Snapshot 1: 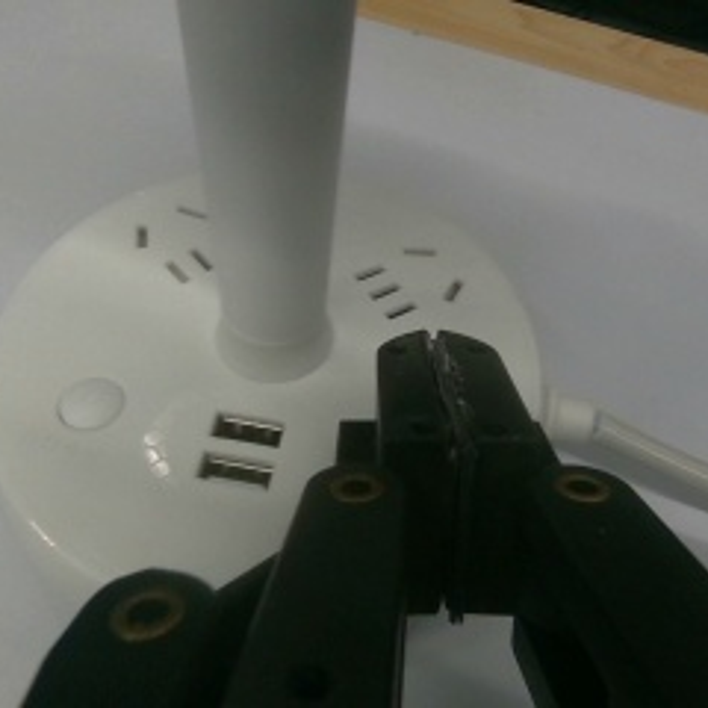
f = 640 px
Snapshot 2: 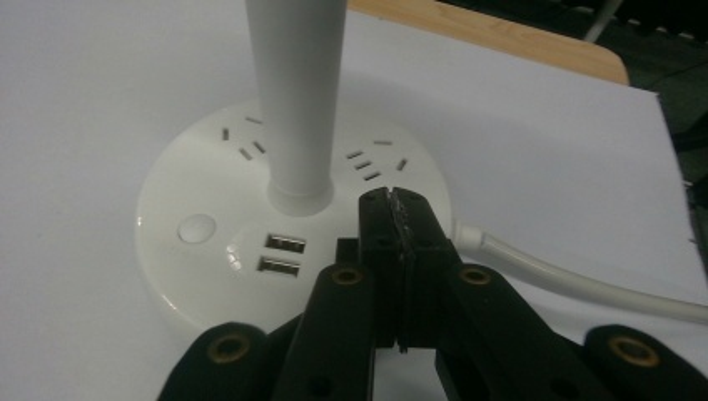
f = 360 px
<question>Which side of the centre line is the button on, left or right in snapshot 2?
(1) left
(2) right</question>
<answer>1</answer>
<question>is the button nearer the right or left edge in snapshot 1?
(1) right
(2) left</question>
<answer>2</answer>
